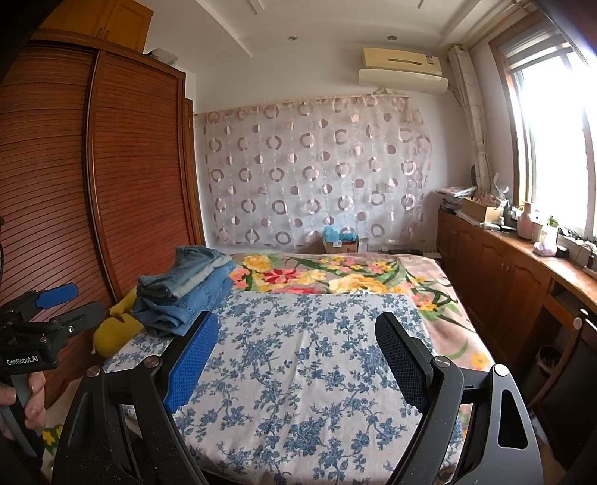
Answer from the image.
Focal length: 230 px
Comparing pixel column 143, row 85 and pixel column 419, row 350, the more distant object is pixel column 143, row 85.
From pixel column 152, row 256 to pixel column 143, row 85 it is ninety-seven centimetres.
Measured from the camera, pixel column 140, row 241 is ninety-nine centimetres away.
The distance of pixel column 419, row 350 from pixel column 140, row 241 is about one hundred twenty-four centimetres.
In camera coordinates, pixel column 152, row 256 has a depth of one hundred eight centimetres.
